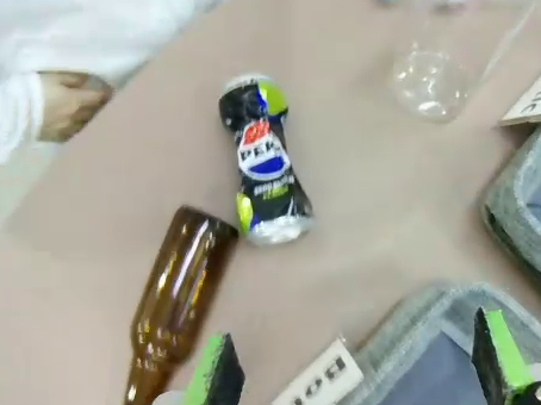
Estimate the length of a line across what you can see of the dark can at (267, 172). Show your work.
True span ≈ 13.5 cm
Endpoints: (250, 75), (280, 242)
Apparent span = sqrt((280 - 250)^2 + (242 - 75)^2) = 170 px
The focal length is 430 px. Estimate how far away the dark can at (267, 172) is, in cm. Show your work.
Distance from the camera = focal length * true span / apparent span = 430 * 13.5 / 170 = 34.1 cm
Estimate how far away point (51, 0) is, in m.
0.284
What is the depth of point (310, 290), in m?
0.354
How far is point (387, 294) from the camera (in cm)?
35.5
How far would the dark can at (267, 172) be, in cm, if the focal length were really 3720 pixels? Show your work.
Distance from the camera = focal length * true span / apparent span = 3720 * 13.5 / 170 = 295.4 cm
